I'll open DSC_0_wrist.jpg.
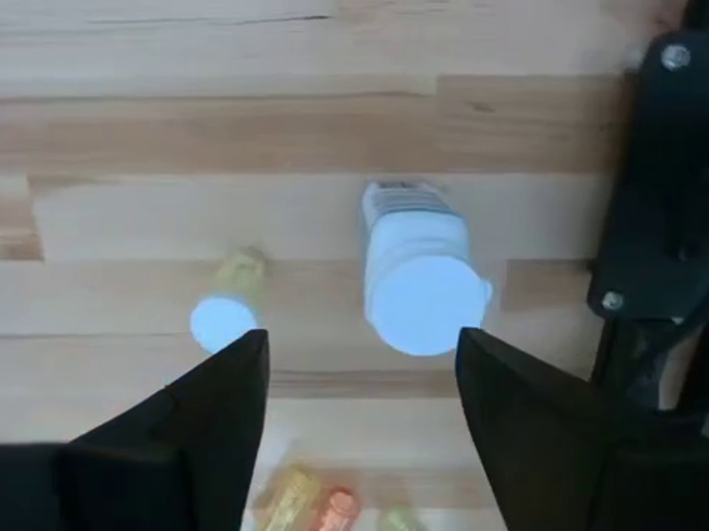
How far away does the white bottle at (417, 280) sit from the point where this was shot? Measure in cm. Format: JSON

{"result_cm": 15.7}

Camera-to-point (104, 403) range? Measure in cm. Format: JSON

{"result_cm": 26.9}

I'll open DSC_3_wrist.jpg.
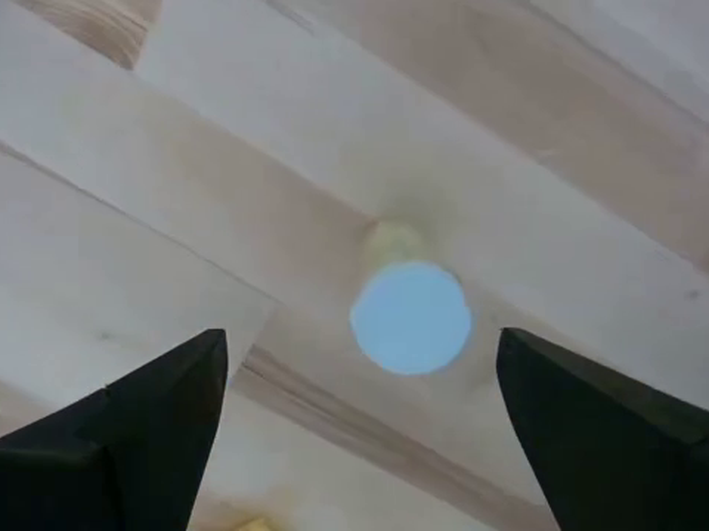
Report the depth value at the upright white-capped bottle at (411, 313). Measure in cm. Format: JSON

{"result_cm": 10.9}

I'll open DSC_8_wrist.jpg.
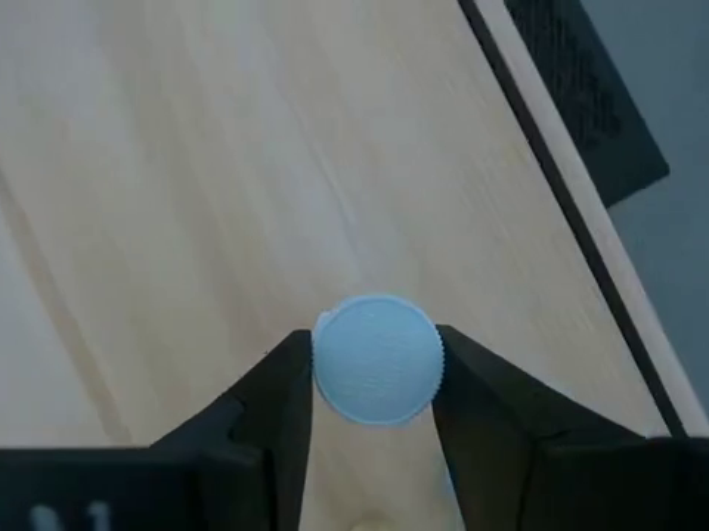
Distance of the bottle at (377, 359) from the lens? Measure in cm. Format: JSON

{"result_cm": 9.4}

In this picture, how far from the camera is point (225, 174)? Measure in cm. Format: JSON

{"result_cm": 18.5}

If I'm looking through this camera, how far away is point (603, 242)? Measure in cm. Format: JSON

{"result_cm": 24.1}

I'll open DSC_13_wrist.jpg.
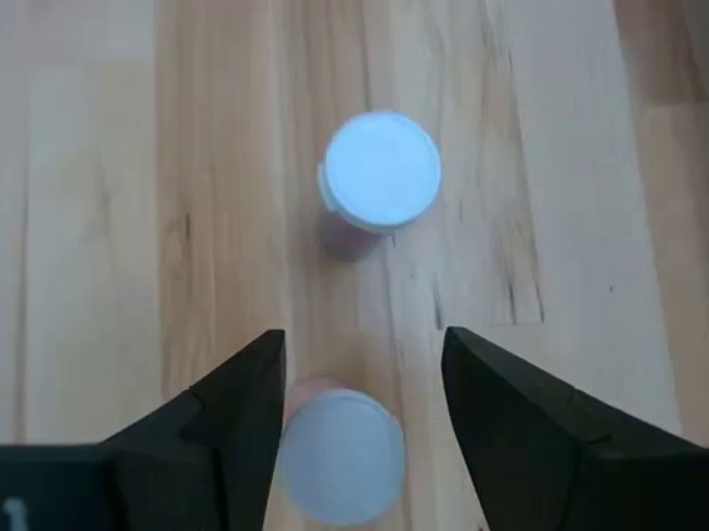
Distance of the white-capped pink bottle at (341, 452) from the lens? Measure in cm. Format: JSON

{"result_cm": 9.8}

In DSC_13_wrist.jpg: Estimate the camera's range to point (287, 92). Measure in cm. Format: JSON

{"result_cm": 17.1}

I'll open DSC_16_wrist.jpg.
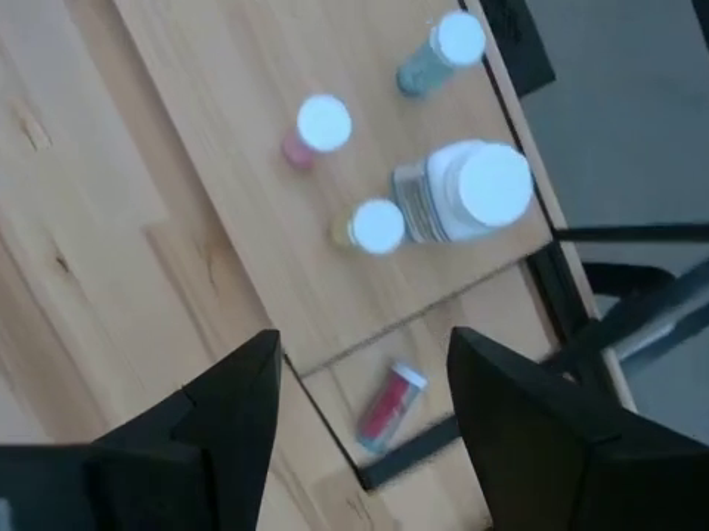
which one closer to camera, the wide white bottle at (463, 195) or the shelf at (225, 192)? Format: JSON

{"result": "wide white bottle"}

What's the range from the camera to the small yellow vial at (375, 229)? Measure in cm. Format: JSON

{"result_cm": 23.6}

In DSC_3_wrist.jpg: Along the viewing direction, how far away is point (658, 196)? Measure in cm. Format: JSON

{"result_cm": 16.1}

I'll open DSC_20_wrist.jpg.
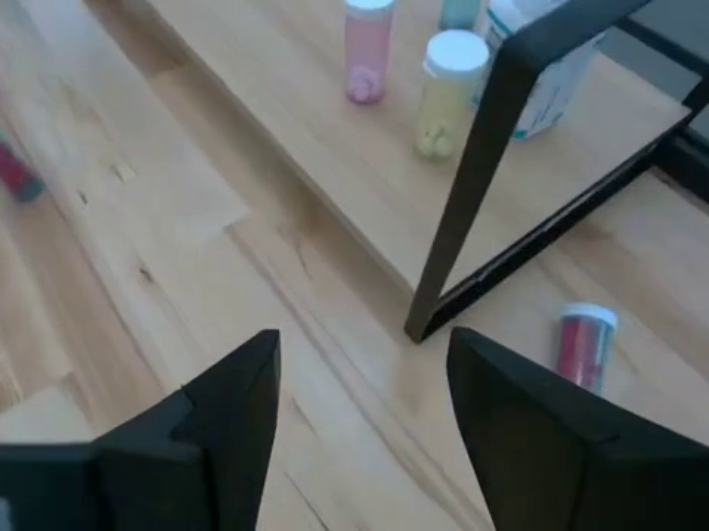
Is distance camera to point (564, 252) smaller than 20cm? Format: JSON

{"result": false}

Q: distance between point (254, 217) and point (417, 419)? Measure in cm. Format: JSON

{"result_cm": 15.1}

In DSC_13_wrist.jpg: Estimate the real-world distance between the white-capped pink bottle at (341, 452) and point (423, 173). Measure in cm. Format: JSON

{"result_cm": 6.2}

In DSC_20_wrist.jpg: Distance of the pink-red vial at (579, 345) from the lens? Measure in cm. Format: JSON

{"result_cm": 24.4}

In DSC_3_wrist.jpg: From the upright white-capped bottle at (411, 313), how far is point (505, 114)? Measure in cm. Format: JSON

{"result_cm": 8.0}

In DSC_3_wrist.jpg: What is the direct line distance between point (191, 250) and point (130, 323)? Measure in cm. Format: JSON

{"result_cm": 4.0}

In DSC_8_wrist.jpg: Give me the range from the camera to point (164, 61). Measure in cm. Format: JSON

{"result_cm": 18.4}

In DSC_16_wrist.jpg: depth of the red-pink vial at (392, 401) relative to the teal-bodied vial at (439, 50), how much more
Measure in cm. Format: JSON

{"result_cm": 9.6}

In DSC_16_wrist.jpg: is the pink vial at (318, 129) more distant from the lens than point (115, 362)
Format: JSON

{"result": false}

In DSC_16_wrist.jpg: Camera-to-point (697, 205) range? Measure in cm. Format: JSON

{"result_cm": 150.0}

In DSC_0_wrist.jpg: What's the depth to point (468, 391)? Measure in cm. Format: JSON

{"result_cm": 10.0}

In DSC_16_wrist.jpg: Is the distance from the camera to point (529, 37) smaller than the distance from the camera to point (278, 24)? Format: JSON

{"result": false}

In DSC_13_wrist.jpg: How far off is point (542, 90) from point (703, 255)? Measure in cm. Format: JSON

{"result_cm": 8.4}

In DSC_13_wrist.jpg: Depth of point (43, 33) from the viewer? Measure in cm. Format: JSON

{"result_cm": 16.3}

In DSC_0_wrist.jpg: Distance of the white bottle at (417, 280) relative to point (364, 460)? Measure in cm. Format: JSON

{"result_cm": 18.3}

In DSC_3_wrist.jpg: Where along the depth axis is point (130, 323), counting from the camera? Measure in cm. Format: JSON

{"result_cm": 17.7}

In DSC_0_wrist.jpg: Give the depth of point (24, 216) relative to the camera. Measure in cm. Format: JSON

{"result_cm": 22.4}

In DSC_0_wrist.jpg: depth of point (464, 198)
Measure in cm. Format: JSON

{"result_cm": 23.6}

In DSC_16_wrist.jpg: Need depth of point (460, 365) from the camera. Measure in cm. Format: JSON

{"result_cm": 9.7}

